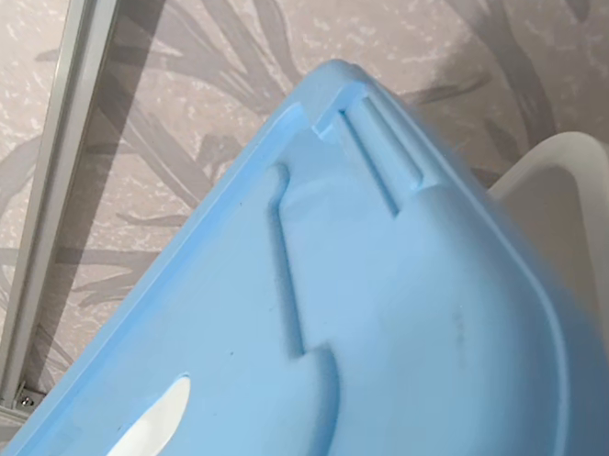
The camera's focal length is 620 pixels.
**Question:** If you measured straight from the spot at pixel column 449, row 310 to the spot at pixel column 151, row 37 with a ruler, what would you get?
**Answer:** approx. 403 mm

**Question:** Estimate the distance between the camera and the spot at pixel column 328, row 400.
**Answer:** approx. 142 mm

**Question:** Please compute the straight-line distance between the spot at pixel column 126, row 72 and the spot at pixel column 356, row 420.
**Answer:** approx. 413 mm

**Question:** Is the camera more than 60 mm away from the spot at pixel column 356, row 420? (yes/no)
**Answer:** yes

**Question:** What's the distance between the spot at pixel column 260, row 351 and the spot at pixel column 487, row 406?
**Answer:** approx. 96 mm

